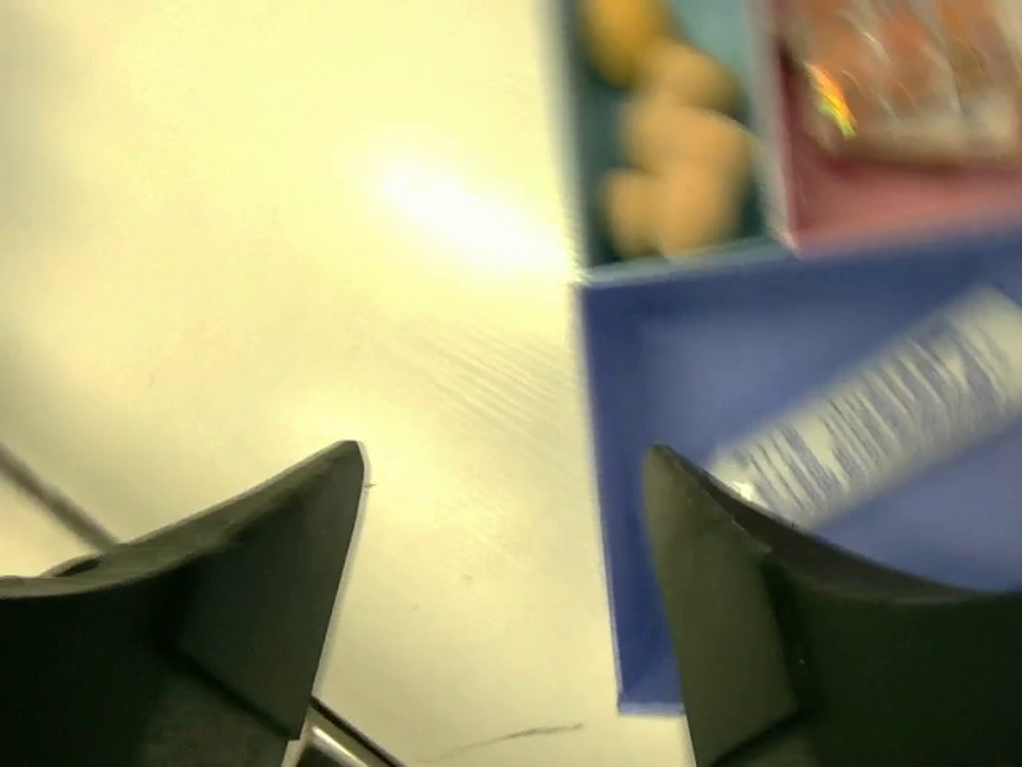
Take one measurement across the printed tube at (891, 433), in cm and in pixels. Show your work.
Actual span: about 5.3 cm
Opposite edges: (851, 369), (916, 473)
Span in the image = sqrt((916 - 851)^2 + (473 - 369)^2) = 123 px
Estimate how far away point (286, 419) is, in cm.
36.7
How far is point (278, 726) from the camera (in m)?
0.086
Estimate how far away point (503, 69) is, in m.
0.323
